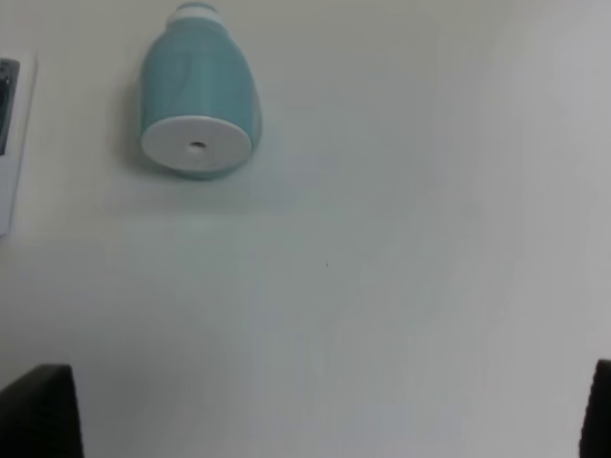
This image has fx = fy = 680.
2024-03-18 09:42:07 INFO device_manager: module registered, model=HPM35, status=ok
1. how far away is pixel (375,224) from the point located at (197,93)
around 0.138 m
2. Depth-wise, which is further back, pixel (29,314) or pixel (285,52)?
pixel (285,52)
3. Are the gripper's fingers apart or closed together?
Apart
4. How much more distant from the viewpoint is pixel (375,224) than the point located at (197,93)?
around 0.072 m
5. depth from camera for pixel (52,90)
around 0.451 m
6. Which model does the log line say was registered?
The registered model is HPM35.
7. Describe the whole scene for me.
A rounded teal object with a white flat end that has a small hole in it rests on a plain pale surface. Part of a white item with a dark section shows at the left edge. Black gripper fingers poke in at the two lower corners, and the rest of the surface is mostly bare.
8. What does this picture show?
It shows a bottle-shaped teal and white object on a pale, mostly empty surface, with black gripper tips at the lower corners.
